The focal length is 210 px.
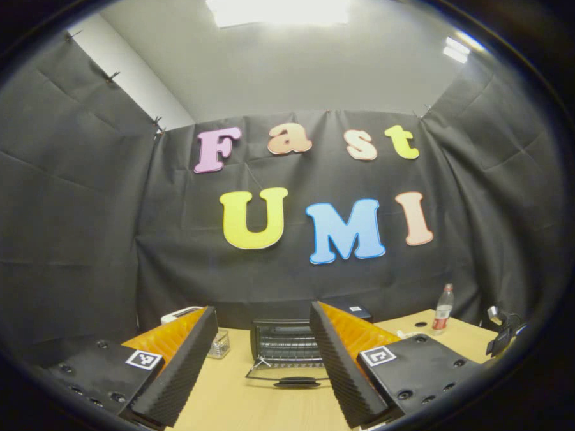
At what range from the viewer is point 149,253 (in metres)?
0.88

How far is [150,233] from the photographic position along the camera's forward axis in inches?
35.66

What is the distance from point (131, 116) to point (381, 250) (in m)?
1.76

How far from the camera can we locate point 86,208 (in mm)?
568

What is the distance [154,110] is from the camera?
150.7cm

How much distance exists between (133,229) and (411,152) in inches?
69.71

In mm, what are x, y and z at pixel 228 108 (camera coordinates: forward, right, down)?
(2307, -741, -1638)

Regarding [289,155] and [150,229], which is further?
[289,155]

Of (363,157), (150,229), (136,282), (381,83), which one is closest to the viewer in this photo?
(136,282)

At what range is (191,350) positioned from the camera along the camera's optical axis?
76 millimetres

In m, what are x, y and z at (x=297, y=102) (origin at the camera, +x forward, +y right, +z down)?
(2.249, 0.184, -1.627)

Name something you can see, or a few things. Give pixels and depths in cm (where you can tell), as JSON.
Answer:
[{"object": "small clear container", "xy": [219, 345]}, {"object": "black electric oven", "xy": [284, 340], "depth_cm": 64.2}]

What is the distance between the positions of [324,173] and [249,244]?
577mm

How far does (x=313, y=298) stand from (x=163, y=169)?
1.21m

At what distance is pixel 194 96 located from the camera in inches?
79.09

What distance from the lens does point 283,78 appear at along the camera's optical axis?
6.101ft

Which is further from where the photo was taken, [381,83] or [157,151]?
[381,83]

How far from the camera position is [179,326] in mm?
95
